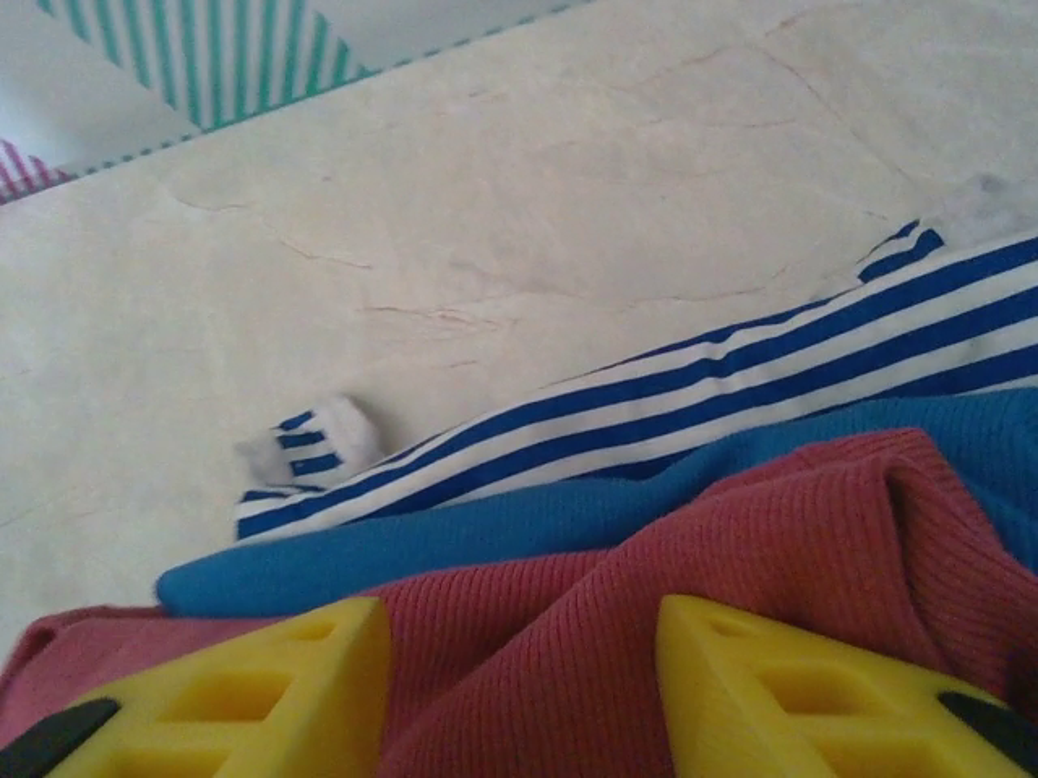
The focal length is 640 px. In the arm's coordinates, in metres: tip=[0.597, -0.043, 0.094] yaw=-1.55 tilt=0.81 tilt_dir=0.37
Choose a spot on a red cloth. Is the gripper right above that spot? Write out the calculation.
Red cloth: pixel (855, 542)
Going straight down, the gripper lands at: (522, 631)
Offset right in the image: about 0.045 m
Offset up in the image: about 0.011 m
Image right, in the arm's axes = (cos(yaw), sin(yaw)) = (cos(-1.55), sin(-1.55)) = (0.021, -1.000)
Image up, in the arm's axes = (-sin(yaw), cos(yaw)) = (1.000, 0.021)
Move = offset right * image right + offset up * image up = 0.045 * (0.021, -1.000) + 0.011 * (1.000, 0.021) = (0.012, -0.045) m
Target = tip + move = (0.597, -0.043) + (0.012, -0.045) = (0.609, -0.088) m
Length of the move = sqrt(0.012^2 + (-0.045)^2) = 0.047 m
Lined up (within 0.02 m)? 0.047 >= 0.02, so no
